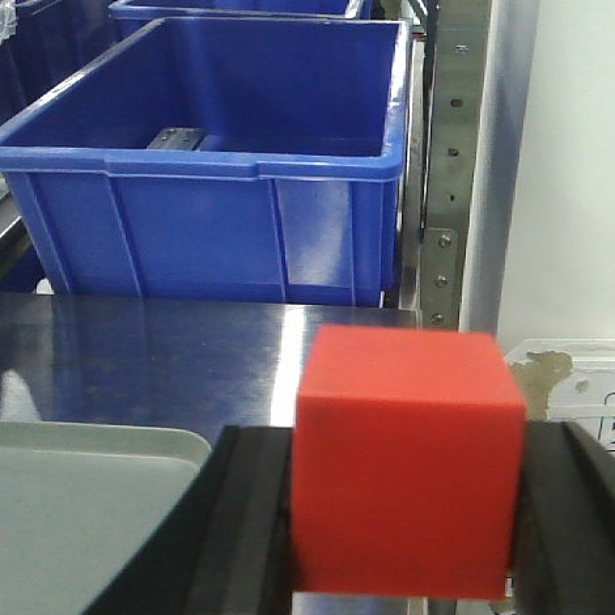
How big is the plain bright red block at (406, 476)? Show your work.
True size ≈ 4.2 cm
Endpoints: (400, 594), (414, 331)
Size in pixels = √((414 - 400)² + (594 - 331)²) = 263 px
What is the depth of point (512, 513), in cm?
9.8
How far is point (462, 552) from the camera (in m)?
0.099
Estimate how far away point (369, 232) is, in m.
0.545
